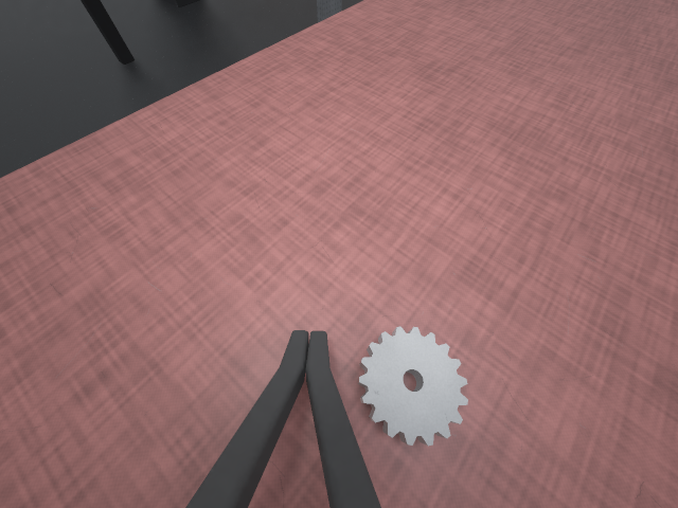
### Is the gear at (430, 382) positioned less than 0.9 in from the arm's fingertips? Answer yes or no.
no

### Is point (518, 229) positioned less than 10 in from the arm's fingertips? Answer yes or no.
yes

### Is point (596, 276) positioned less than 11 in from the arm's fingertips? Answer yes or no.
yes

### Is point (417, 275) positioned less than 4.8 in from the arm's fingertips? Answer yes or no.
yes

